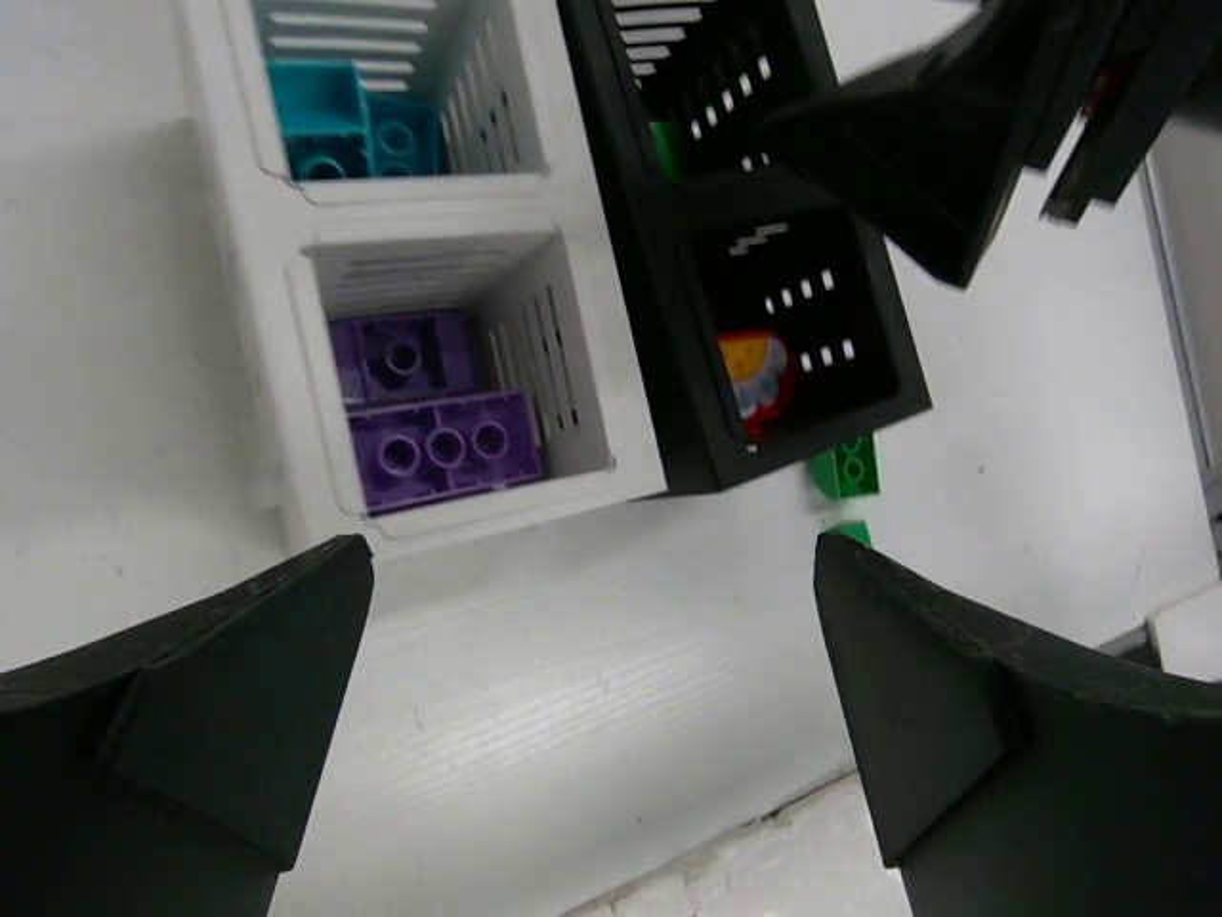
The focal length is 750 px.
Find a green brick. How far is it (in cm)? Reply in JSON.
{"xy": [842, 472], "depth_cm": 40.8}
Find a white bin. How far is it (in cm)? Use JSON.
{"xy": [520, 209], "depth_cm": 22.0}
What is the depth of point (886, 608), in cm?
11.0
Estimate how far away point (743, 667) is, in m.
0.39
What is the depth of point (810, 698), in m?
0.41
